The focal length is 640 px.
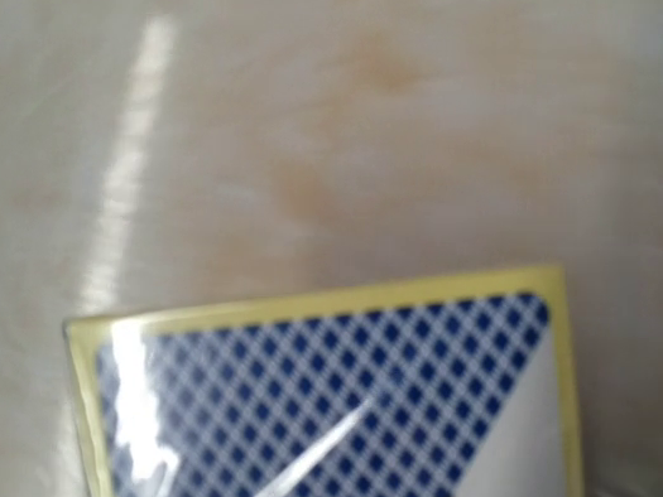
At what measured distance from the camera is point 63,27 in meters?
0.163

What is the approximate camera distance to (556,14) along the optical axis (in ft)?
0.535

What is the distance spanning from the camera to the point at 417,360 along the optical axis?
0.255 ft

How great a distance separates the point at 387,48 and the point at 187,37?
52 mm

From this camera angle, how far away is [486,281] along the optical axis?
78mm

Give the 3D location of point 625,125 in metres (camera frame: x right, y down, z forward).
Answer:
(0.079, -0.033, 0.162)

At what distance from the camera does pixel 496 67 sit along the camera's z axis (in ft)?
0.532

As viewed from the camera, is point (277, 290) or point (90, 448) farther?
point (277, 290)

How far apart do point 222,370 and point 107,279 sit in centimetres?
9.2

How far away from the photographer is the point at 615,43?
0.534 feet

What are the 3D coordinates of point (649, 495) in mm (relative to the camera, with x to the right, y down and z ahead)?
(85, 66, 154)

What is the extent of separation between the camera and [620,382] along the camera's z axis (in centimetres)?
15.7

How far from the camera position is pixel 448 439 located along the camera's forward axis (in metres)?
0.077

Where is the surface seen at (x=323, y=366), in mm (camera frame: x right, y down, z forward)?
(-1, 14, 78)

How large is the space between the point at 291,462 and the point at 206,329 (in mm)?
19

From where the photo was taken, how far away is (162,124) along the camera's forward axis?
161 millimetres

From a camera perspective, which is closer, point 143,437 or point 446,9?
point 143,437

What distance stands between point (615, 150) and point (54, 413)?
16.2 cm

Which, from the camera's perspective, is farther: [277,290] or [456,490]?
[277,290]

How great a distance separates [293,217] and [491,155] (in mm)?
53

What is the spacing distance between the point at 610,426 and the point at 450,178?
7.8 centimetres
